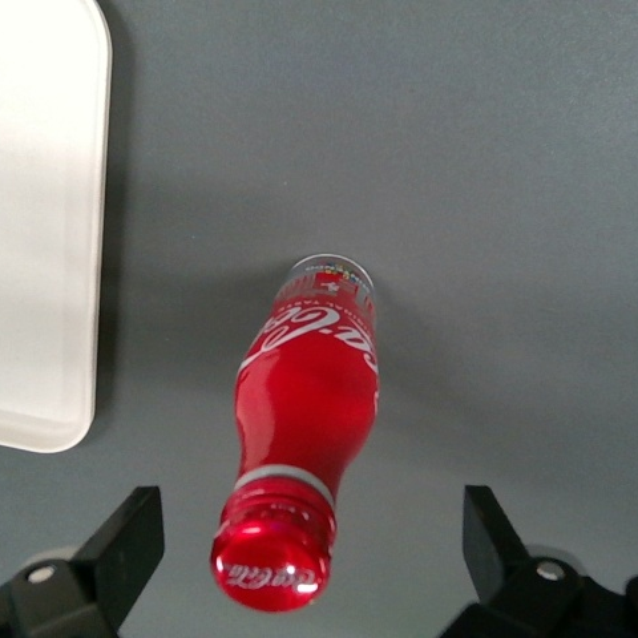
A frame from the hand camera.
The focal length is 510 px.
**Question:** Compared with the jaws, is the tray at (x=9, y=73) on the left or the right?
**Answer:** Left

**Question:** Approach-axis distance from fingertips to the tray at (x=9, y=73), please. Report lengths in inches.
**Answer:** 4.4 inches

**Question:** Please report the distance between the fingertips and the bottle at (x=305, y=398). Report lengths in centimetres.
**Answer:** 3.0 centimetres

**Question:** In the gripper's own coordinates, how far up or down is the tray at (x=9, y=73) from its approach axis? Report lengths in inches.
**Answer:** Up 6.3 inches

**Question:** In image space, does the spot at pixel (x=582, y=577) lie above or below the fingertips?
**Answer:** Below

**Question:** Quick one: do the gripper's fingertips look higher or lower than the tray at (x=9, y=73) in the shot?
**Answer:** Lower

